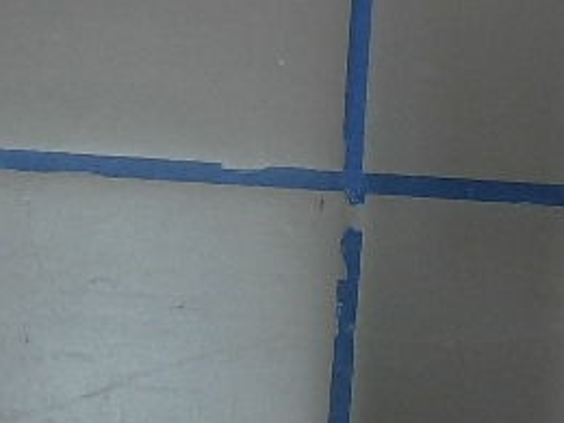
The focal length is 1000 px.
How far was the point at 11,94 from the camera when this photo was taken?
19.06 inches

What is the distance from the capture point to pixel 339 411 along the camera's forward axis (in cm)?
48.7

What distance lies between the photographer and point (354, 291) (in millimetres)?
484

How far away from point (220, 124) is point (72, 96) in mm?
73

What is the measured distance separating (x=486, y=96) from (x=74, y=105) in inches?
7.80

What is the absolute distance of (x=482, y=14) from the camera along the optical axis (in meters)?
0.473

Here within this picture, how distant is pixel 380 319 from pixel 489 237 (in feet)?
0.213

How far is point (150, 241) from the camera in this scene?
1.594 ft

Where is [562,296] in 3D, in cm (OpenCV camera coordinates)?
(13.3, 4.0, 48.0)

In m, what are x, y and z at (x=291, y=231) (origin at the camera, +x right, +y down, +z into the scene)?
(0.005, 0.009, 0.483)

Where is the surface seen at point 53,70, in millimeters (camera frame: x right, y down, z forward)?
(-111, -68, 483)

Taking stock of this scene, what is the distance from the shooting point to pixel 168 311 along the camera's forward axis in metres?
0.488

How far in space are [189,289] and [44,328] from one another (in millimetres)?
73

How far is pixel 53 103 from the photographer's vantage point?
48.4 centimetres

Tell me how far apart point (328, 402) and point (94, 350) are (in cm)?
11.6

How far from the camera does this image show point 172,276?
48.6cm

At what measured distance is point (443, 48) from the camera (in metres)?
0.475

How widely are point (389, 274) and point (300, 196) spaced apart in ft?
0.185
